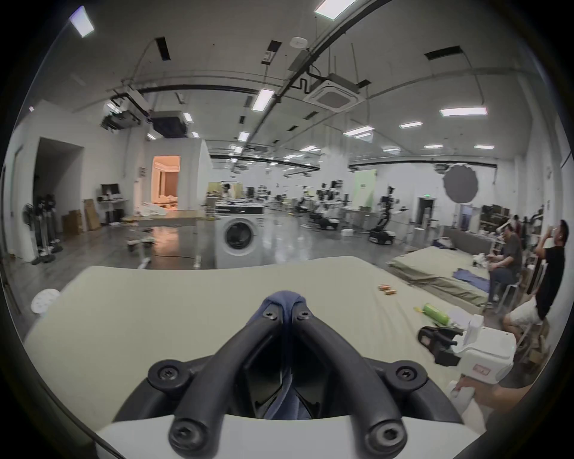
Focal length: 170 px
- Measure how far point (x=320, y=195) and point (x=145, y=198) are from each other. Report lengths in m. Round it. Format: JSON
- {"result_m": 6.9}
- Distance of point (x=300, y=227) from the lens, in m? Round it. Format: JSON
- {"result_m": 5.3}
- What's the depth of point (x=326, y=175) in this frame, in m? Round it. Format: JSON
- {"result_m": 7.0}
